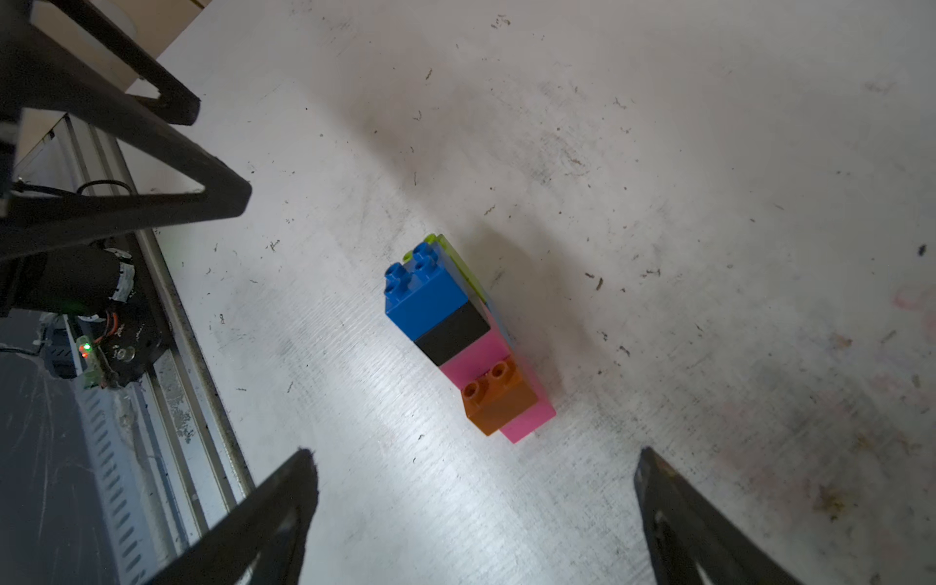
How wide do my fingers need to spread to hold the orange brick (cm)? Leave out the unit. 3
